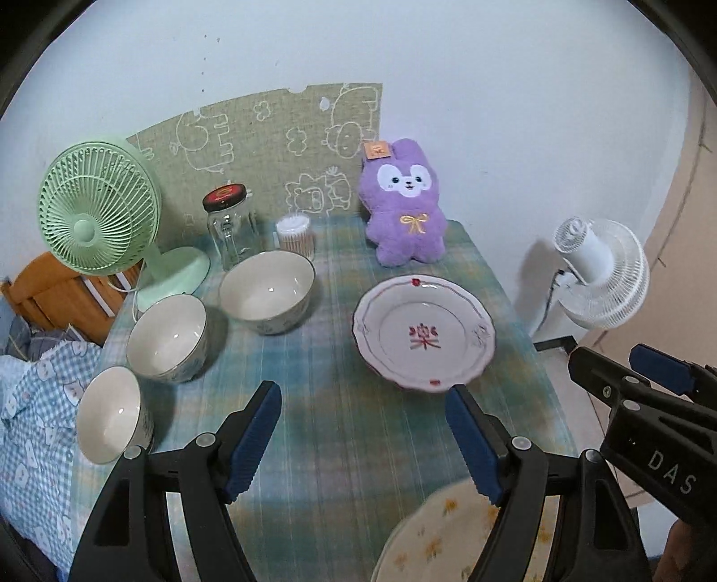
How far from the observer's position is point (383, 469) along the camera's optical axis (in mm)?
246

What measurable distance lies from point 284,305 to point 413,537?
1.024 ft

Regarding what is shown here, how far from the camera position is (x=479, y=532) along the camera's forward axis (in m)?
0.170

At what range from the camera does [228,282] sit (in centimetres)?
33.4

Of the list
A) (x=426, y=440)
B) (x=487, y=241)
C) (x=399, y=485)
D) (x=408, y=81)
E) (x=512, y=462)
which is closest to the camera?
(x=512, y=462)

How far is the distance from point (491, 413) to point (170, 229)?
681 millimetres

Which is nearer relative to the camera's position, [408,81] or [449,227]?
[408,81]

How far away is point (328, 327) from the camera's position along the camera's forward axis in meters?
0.367

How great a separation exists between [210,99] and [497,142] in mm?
546

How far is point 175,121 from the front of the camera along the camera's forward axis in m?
0.319

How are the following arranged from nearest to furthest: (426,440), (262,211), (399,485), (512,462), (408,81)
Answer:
(512,462), (399,485), (426,440), (408,81), (262,211)

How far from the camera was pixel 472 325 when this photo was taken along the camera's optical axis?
1.120ft

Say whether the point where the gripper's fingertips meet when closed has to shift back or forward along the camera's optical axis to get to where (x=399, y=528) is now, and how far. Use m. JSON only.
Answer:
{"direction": "forward", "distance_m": 0.045}

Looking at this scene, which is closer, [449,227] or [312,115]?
[312,115]

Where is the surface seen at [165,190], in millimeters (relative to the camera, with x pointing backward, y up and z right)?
(-415, 248, -399)

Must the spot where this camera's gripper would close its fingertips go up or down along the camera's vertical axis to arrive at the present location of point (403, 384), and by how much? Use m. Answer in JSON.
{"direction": "down", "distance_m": 0.040}

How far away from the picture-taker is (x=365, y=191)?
0.422 metres

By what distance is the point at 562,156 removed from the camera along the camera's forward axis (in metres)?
0.443

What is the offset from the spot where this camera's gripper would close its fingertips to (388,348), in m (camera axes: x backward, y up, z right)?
(-0.207, -0.009, 0.033)

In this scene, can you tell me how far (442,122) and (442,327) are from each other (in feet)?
1.229

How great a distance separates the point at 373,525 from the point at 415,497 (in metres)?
0.050

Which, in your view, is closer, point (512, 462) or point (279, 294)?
point (512, 462)

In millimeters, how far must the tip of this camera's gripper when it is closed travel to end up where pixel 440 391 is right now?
170

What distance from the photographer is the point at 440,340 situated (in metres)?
0.345

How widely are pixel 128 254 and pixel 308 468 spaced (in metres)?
0.368

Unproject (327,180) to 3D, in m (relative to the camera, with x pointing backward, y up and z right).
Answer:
(-0.476, 0.251, -0.064)

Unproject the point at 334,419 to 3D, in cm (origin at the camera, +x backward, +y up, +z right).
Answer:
(-28.3, -11.6, -2.9)
